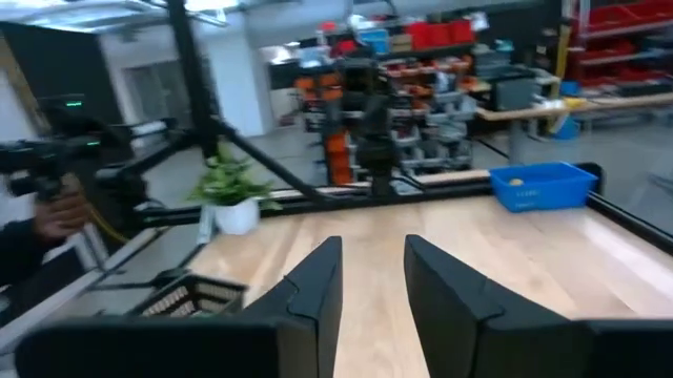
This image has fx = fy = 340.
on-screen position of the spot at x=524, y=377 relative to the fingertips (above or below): below
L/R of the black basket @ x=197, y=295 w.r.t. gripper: left
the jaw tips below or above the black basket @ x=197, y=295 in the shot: above
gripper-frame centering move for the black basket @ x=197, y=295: 20.2 cm to the left, then 23.8 cm down
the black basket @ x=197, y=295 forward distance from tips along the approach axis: 28.2 cm
